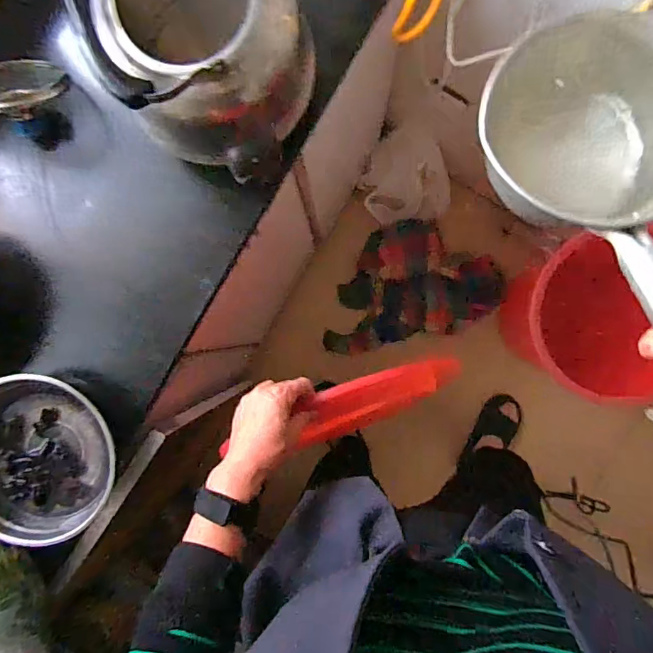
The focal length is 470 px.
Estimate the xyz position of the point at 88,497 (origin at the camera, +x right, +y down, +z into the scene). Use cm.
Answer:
(-33.3, 24.1, 65.0)

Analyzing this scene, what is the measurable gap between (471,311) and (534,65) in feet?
3.329

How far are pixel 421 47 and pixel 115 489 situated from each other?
1.129m

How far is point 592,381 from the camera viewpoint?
103.5 cm

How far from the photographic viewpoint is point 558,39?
1.422 ft

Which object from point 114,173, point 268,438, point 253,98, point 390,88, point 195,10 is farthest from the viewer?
point 390,88

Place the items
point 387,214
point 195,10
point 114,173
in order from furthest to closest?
point 387,214 → point 114,173 → point 195,10

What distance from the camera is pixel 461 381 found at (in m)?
1.458

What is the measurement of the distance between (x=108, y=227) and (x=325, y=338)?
836mm

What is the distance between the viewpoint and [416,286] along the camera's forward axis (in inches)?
55.98

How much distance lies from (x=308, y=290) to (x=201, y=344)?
0.595 m

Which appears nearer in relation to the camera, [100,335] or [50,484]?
[50,484]

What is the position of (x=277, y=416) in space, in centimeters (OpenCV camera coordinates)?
(-5.2, 9.6, 49.7)

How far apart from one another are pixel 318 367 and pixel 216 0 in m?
1.068

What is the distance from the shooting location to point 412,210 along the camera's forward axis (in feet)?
4.402

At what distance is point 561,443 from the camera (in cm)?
130.1

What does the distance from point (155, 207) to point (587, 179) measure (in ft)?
2.114

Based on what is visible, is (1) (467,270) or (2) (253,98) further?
(1) (467,270)

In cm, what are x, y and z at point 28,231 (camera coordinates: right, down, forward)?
(-44.3, -13.9, 71.4)

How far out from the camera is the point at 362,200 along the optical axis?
4.438 feet

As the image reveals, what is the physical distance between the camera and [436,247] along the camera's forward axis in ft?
4.544

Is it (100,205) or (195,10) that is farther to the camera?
(100,205)

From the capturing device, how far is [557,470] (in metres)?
1.300
